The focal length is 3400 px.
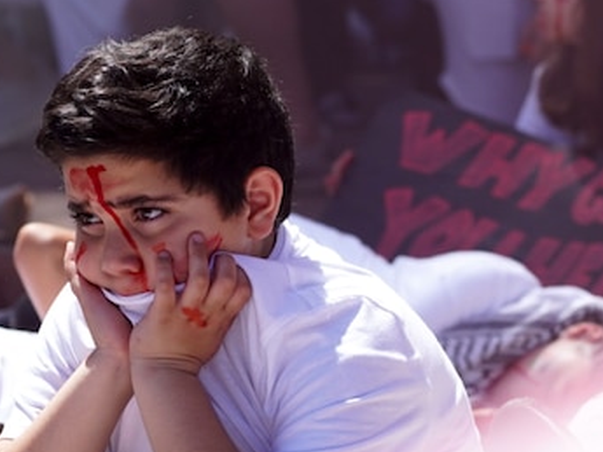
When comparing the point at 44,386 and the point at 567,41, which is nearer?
the point at 44,386

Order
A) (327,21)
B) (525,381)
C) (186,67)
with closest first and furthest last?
(186,67), (525,381), (327,21)

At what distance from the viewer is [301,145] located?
30.3ft

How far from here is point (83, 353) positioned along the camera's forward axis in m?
3.77

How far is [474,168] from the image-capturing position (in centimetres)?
772

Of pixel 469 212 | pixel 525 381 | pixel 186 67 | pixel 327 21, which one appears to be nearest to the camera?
pixel 186 67

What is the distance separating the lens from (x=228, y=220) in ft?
11.4

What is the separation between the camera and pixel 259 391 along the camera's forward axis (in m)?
3.54

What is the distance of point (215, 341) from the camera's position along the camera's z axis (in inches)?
135

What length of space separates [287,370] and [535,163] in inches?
168

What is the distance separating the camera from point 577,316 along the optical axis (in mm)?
6329

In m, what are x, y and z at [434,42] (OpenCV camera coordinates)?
(0.35, -0.49, 9.00)

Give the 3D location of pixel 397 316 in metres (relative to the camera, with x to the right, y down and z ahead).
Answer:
(0.10, 0.09, 3.47)

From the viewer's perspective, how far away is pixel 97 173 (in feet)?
11.1

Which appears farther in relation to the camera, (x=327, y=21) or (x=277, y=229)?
(x=327, y=21)

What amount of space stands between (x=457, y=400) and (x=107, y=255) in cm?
41

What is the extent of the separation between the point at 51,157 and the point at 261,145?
0.71 feet

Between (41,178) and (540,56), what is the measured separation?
2.07 meters

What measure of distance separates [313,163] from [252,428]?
18.3 feet

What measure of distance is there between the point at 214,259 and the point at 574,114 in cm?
434

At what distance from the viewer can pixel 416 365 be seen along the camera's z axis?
344 cm

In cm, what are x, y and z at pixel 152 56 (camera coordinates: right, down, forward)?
(-15, -17, 345)

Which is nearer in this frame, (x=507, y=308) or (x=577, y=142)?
(x=507, y=308)
